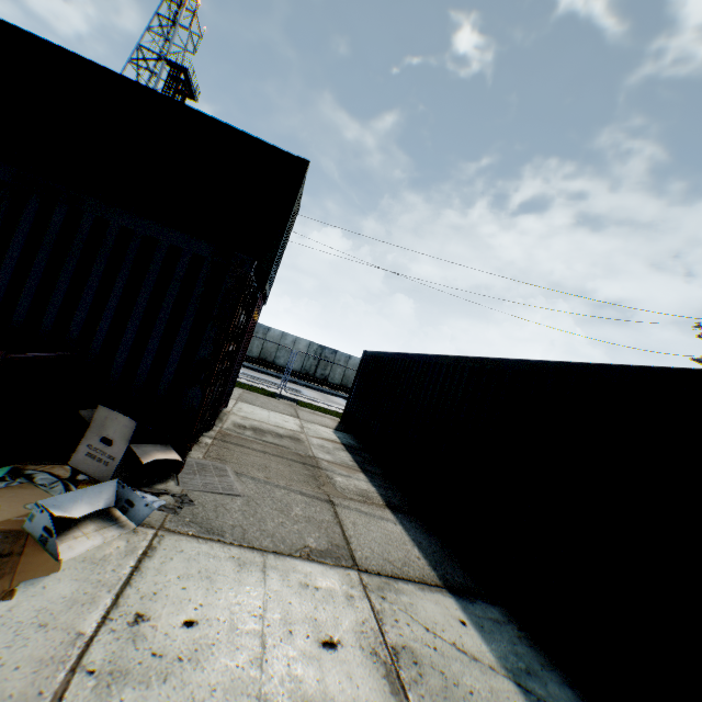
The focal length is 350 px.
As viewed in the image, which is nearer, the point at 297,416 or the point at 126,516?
the point at 126,516

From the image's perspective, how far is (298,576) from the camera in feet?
10.9

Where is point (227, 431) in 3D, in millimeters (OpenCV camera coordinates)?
(-2572, 1680, 7316)

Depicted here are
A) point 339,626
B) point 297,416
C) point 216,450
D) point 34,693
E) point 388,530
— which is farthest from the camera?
point 297,416

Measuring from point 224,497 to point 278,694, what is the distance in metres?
2.56

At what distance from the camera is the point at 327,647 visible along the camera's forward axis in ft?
8.54

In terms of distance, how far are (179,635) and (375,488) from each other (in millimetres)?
4871

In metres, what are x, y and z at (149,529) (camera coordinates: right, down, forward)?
(-1.88, 1.67, 3.28)

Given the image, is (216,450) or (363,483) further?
(363,483)

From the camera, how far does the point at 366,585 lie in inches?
140

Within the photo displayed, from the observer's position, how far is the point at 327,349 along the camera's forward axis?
30375mm

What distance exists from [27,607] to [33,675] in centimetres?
50

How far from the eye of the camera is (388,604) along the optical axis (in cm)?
335

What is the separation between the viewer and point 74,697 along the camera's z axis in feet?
5.79

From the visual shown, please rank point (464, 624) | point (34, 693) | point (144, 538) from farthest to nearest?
point (464, 624) → point (144, 538) → point (34, 693)

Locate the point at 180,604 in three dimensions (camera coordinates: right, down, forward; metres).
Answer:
(-1.24, 1.84, 2.54)

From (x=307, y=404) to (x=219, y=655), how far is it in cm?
1328

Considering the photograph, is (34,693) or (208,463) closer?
(34,693)

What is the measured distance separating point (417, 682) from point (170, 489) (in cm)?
315

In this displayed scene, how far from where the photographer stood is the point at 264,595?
9.61 feet

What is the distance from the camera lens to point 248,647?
238 centimetres

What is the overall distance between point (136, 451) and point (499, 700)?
3.85 meters

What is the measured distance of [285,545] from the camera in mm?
3775
